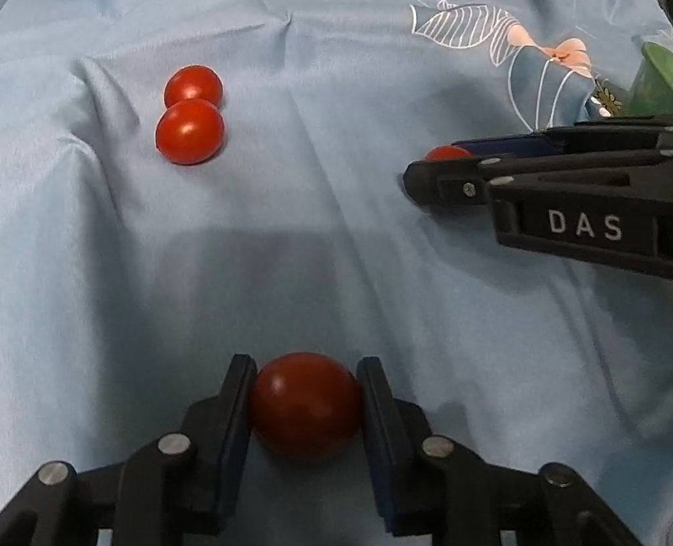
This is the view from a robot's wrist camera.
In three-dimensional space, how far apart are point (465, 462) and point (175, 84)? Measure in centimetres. 18 centimeters
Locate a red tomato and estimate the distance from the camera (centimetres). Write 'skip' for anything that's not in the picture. (306, 405), 10 centimeters
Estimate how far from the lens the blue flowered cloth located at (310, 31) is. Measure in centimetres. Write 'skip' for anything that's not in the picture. 20 centimeters
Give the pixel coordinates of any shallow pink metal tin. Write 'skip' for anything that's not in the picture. skip
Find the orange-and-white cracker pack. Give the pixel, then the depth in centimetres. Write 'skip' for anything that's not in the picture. skip
